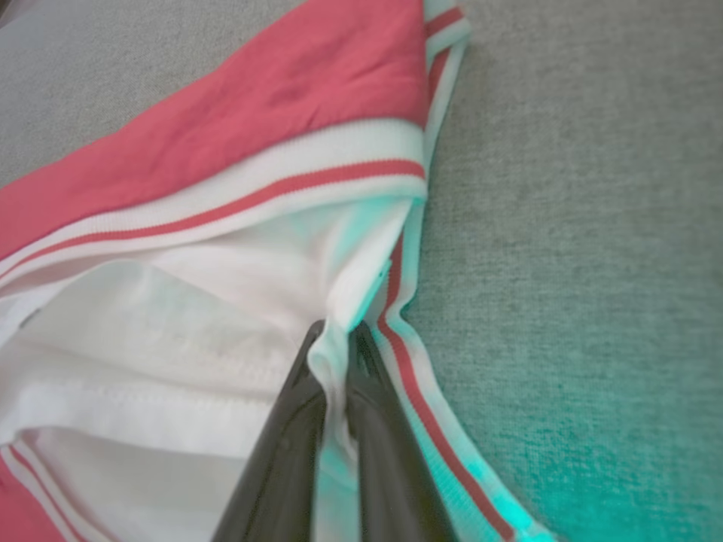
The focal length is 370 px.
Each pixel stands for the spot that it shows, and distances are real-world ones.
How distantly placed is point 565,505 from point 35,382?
0.141 m

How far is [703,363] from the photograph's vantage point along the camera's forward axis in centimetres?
7.3

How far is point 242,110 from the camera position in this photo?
0.358 feet

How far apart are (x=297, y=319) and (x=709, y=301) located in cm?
8.8

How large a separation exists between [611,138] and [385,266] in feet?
0.198

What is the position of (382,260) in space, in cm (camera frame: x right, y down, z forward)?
(0.5, -0.2, 8.8)

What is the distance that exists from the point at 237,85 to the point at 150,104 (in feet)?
0.203

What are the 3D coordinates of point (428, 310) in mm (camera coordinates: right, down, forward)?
(16, 10, 92)

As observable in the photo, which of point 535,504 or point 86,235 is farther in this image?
point 86,235

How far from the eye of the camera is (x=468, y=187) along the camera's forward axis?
0.098 meters

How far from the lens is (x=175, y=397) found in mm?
94

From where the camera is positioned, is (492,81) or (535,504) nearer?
(535,504)

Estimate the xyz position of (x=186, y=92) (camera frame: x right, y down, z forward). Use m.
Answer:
(-0.057, -0.058, 0.120)

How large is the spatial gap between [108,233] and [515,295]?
0.394 feet

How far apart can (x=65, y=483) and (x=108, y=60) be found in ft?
0.618

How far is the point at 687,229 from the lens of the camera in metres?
0.081

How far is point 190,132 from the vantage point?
0.375 feet

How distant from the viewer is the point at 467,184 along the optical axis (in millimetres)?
99

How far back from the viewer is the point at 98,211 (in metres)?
0.118

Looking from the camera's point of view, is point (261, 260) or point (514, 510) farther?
point (261, 260)

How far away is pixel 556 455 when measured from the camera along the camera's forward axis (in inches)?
2.97
